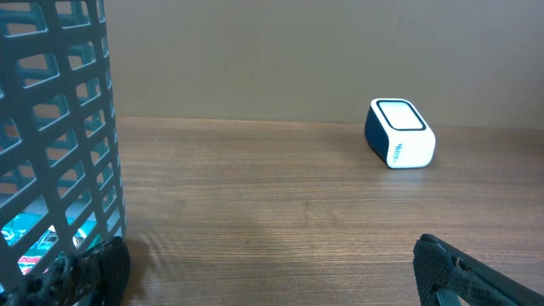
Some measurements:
Pixel (297,133) appears at a camera distance of 0.584 metres.
Pixel (363,114) is at a depth of 0.640 metres.
Pixel (301,103) appears at a camera distance of 0.621 metres.
Comparing pixel (287,291) and pixel (519,31), the smaller distance from the camera belongs to pixel (287,291).
Pixel (481,122) has a depth from the camera of 0.667 metres.
The estimated depth of pixel (29,116) from the camera is 0.136 metres.
